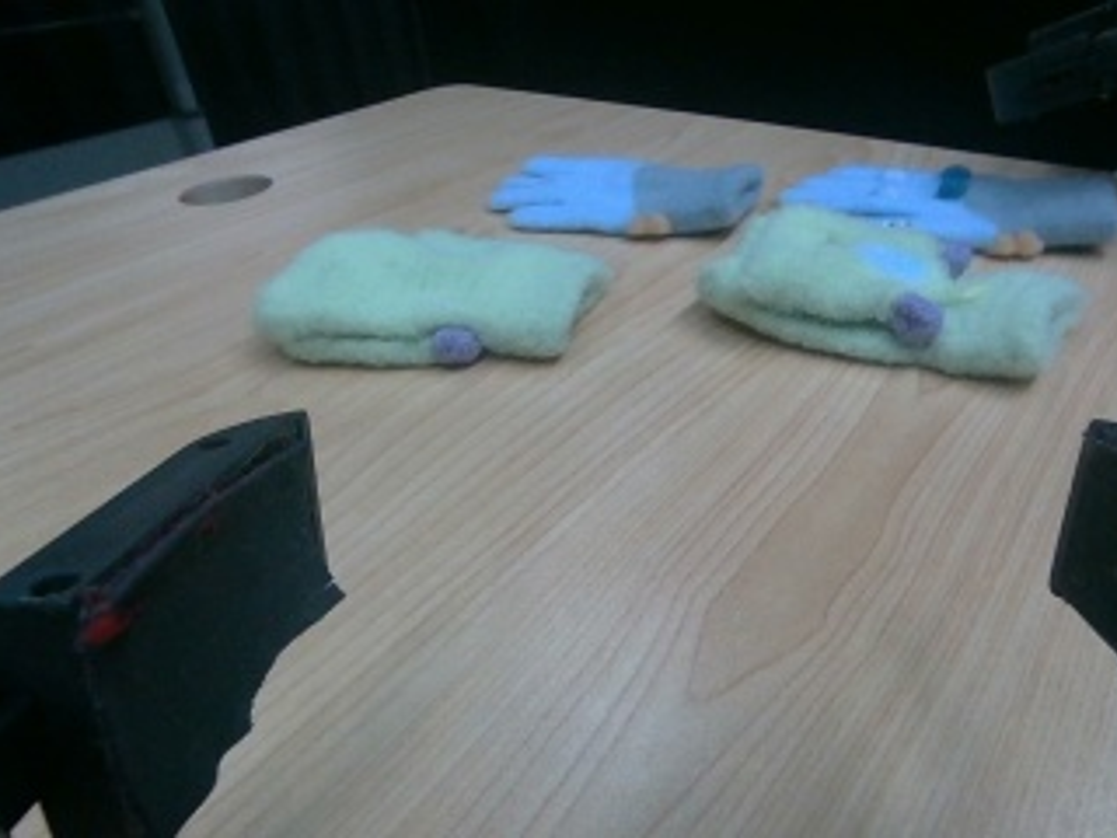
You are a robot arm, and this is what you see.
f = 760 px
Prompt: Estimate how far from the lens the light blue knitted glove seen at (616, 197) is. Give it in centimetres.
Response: 35.2 centimetres

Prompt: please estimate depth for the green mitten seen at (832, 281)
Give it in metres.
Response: 0.243 metres

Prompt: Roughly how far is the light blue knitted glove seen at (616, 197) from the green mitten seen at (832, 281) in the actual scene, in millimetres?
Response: 142 millimetres

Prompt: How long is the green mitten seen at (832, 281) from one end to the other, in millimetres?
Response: 109 millimetres

